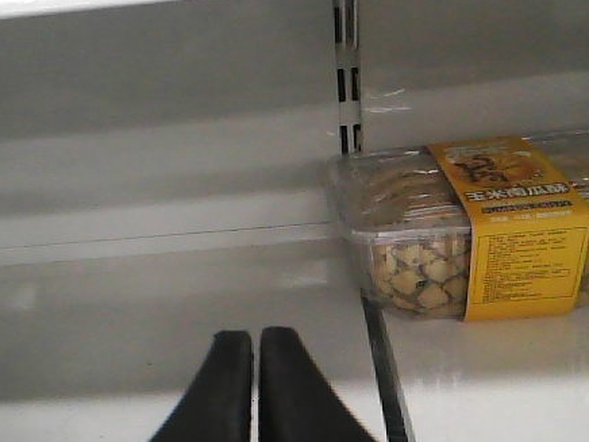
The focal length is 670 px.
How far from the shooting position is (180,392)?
44.6 centimetres

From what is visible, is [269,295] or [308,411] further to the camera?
[269,295]

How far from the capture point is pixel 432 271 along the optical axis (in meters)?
0.469

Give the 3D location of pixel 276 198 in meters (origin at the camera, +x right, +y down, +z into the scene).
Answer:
(-0.016, -0.021, 0.601)

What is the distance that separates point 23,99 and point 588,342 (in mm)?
474

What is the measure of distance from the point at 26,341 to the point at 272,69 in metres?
0.295

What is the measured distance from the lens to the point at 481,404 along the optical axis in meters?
0.408

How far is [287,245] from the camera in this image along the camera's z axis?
24.07 inches

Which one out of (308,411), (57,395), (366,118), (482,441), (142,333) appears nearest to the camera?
(308,411)

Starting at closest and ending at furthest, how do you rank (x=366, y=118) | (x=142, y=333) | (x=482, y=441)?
(x=482, y=441)
(x=142, y=333)
(x=366, y=118)

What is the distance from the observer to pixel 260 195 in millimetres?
599

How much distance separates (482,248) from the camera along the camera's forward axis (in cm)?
44.5

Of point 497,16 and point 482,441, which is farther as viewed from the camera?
point 497,16

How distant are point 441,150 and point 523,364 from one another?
0.598ft

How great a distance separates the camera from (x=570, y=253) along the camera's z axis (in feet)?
1.477

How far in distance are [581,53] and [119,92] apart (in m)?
0.375

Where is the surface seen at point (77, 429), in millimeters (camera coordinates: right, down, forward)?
(-139, 134, 423)

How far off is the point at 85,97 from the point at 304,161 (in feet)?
0.643

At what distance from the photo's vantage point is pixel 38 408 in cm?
44.6

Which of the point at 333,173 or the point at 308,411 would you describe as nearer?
the point at 308,411

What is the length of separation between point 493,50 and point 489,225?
17.9 cm

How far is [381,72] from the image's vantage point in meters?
0.553

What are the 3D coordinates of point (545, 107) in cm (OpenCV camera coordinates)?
(20.6, -9.4, 56.5)
